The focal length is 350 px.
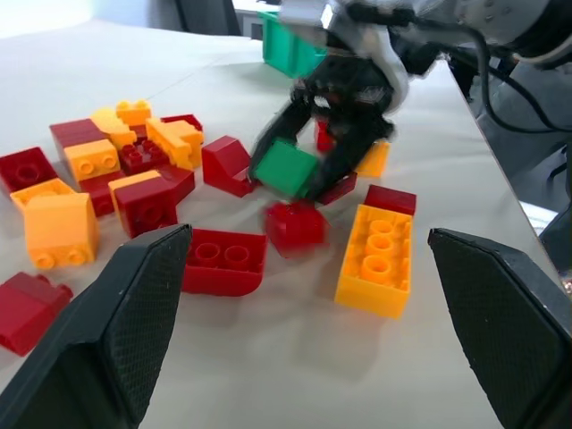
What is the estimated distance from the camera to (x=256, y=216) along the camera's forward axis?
0.848ft

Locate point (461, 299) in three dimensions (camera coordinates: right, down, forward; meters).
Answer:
(0.043, 0.021, 0.086)

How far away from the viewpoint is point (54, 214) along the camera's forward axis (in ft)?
0.656

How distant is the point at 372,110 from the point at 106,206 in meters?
0.194

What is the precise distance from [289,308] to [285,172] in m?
0.096

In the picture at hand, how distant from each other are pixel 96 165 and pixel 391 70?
21.2cm

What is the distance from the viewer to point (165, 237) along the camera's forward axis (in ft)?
0.287

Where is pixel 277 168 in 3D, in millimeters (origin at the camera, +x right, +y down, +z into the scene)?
(-6, -33, 250)

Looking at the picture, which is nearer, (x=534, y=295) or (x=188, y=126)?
(x=534, y=295)

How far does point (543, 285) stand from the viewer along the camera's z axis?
66 millimetres

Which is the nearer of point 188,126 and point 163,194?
point 163,194

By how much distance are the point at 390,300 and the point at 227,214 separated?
136 mm

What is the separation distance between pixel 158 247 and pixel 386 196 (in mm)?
183

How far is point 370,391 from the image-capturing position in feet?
0.532

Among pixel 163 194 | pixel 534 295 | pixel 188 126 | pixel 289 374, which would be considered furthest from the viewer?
pixel 188 126

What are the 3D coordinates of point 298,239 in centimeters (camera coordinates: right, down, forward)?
(0.8, 1.4, 21.4)

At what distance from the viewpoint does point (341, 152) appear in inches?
9.10

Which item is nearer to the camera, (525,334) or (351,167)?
(525,334)

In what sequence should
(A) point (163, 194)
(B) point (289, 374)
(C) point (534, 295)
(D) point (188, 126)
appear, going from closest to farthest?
(C) point (534, 295) < (B) point (289, 374) < (A) point (163, 194) < (D) point (188, 126)

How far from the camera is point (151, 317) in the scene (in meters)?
0.073

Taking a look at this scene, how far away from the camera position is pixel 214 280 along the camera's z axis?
0.184m

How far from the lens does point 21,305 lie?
6.60 inches

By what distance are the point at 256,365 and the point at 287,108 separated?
0.598 ft
